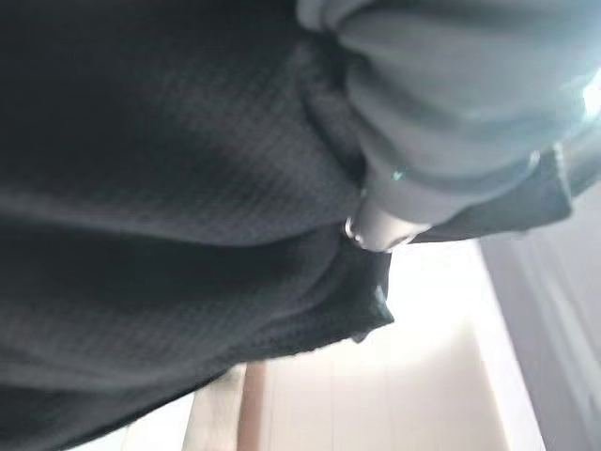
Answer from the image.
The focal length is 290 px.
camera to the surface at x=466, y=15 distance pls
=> 4.6 centimetres.
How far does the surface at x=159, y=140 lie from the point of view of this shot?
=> 7.3 centimetres.
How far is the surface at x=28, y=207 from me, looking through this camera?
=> 6.8 centimetres.
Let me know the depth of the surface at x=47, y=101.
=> 6.6 centimetres.
